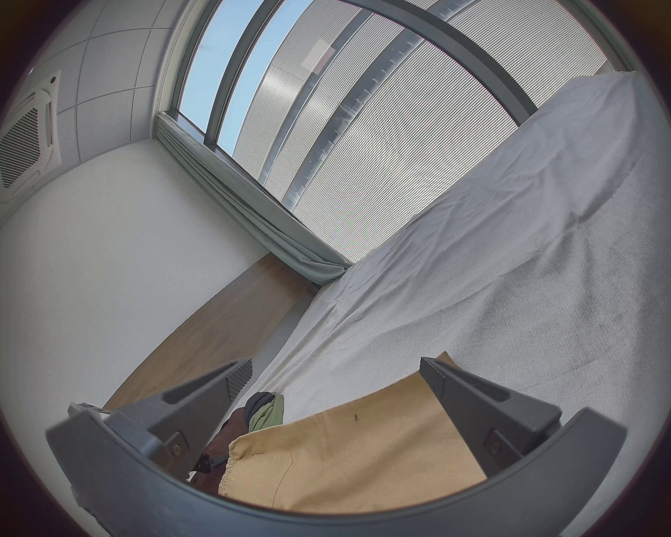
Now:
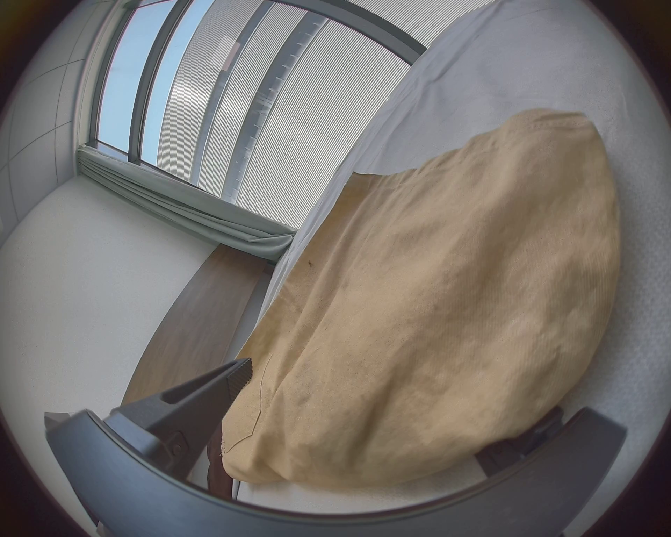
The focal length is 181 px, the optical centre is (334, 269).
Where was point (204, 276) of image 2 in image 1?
[247, 280]
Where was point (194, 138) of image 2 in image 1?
[271, 142]
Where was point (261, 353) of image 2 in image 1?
[280, 446]
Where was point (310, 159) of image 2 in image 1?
[384, 199]
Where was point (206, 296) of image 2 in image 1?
[243, 302]
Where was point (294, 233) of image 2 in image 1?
[346, 267]
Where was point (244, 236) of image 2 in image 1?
[296, 253]
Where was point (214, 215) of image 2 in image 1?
[273, 224]
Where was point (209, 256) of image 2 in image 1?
[257, 261]
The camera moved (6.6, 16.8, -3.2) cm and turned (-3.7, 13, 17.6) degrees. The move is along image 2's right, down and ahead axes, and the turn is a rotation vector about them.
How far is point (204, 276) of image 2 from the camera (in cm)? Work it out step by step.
In image 1: (247, 280)
Lens distortion: too large to triangulate
Depth ≈ 99.9 cm
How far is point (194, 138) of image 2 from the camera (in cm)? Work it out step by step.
In image 1: (271, 142)
Lens distortion: too large to triangulate
Depth ≈ 84.5 cm
